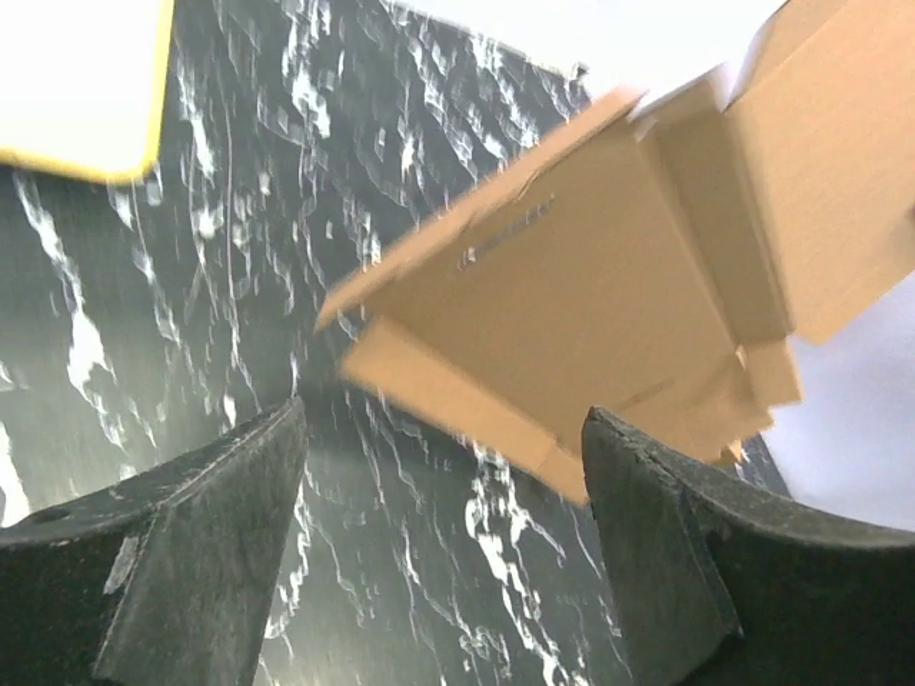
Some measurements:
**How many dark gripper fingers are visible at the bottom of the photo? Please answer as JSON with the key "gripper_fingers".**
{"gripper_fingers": 2}

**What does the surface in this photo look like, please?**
Dark with white, marble-like veins

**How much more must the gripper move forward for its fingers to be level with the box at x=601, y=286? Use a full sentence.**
The approach depth from the fingertips to the box at x=601, y=286 is about 11.0 centimetres.

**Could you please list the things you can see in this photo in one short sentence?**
I can see an open brown cardboard box, a white item with a yellow edge, some plain white areas, and two dark gripper fingers.

